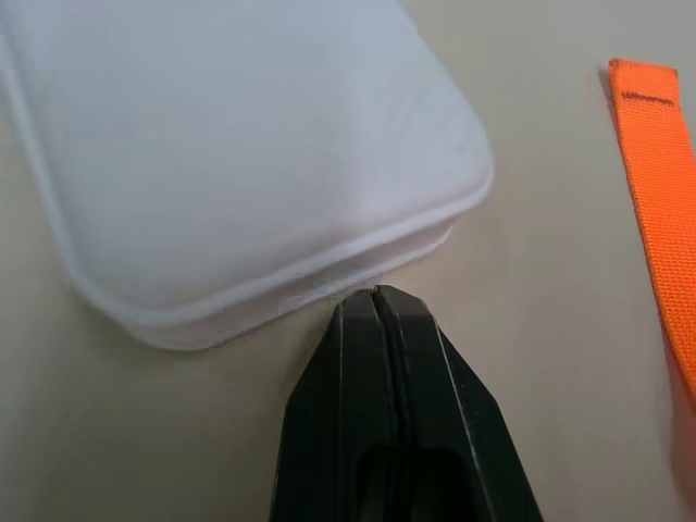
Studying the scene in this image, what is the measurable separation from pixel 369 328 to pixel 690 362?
87mm

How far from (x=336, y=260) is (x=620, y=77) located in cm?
13.1

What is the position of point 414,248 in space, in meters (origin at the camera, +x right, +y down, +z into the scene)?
(0.016, -0.003, 0.095)

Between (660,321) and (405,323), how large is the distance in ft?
0.274

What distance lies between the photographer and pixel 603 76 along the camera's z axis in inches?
5.93

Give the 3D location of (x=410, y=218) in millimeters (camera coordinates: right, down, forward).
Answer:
(14, -9, 89)

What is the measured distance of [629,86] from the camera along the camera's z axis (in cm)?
14.5

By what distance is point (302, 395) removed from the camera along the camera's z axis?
63 mm

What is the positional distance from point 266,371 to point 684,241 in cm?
12.1

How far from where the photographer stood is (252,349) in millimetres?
87

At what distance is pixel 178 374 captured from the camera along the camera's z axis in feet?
0.279

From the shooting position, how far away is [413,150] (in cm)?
9.3

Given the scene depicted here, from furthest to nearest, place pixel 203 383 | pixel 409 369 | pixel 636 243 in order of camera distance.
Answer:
pixel 636 243, pixel 203 383, pixel 409 369

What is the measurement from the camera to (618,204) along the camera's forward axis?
127 mm

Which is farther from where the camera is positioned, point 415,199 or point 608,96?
point 608,96

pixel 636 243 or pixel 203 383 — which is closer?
pixel 203 383

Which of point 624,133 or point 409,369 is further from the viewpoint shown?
point 624,133

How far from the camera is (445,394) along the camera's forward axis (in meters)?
0.062

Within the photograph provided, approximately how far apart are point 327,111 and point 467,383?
6.1 centimetres

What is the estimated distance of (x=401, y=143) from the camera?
93mm

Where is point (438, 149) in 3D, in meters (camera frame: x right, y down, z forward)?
(0.021, -0.024, 0.094)

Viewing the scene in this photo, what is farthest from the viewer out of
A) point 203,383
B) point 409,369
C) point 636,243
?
point 636,243

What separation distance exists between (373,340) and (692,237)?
111 mm
